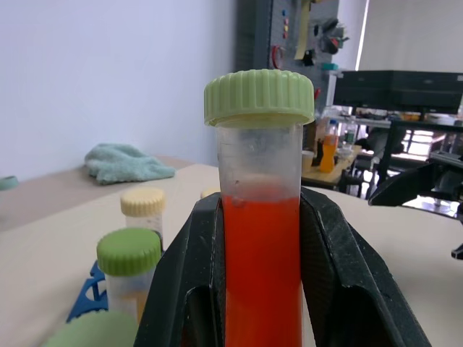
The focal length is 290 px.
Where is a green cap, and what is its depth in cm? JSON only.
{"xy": [129, 251], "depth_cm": 15.4}
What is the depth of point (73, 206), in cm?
47.1
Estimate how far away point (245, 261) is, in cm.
8.1
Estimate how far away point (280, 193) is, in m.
0.080
